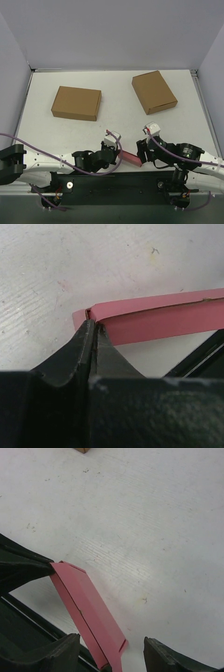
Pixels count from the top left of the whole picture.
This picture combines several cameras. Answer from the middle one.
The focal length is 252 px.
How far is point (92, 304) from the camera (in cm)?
23.3
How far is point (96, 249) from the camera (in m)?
0.243
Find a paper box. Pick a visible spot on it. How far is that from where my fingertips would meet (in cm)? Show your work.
Where the fingertips would meet: pixel (94, 328), depth ≈ 14.9 cm
Paper box: pixel (180, 320), depth ≈ 16.0 cm
Ahead = object depth - fingertip depth = 16.0 - 14.9 = 1.1 cm
Right of the fingertips ≈ 5.5 cm
Down from the fingertips ≈ -0.4 cm
Distance = √(ahead² + right² + down²) = √(1.1² + 5.5² + (-0.4)²) = 5.6 cm
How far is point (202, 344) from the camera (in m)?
0.251
